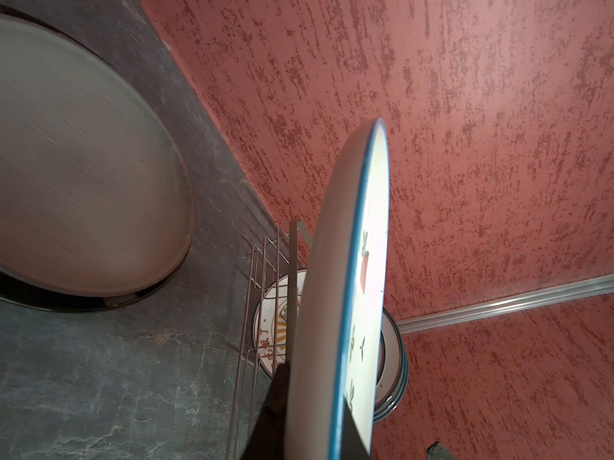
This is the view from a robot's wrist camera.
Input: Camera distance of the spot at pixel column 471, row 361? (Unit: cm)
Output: 80.9 cm
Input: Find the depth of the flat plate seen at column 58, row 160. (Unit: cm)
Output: 19.8 cm
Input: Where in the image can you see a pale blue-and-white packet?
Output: I can't answer that: there isn't a pale blue-and-white packet in the photo.
